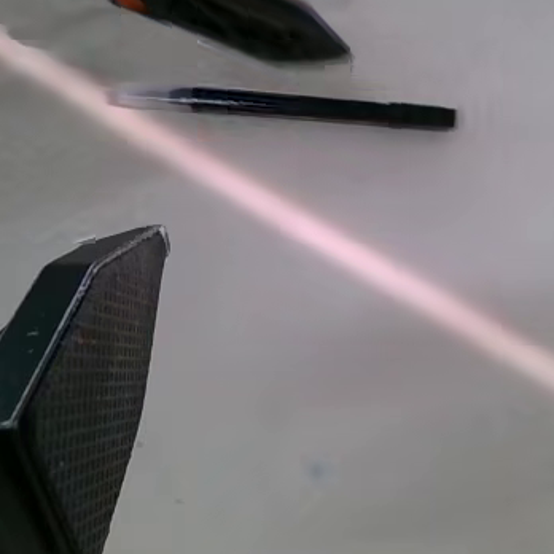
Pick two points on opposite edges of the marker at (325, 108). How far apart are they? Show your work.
Real span ~ 16.1 cm
Edge pixels: (109, 92), (456, 119)
Span in the image = sqrt((456 - 109)**2 + (119 - 92)**2) = 348 px
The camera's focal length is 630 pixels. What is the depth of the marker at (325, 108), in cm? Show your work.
Depth = focal length * real span / span in the image = 630 * 16.1 / 348 = 29.1 cm
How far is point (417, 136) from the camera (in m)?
0.285
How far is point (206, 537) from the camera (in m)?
0.174
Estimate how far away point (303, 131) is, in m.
0.283
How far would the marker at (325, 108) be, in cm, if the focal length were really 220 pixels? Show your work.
Depth = focal length * real span / span in the image = 220 * 16.1 / 348 = 10.2 cm
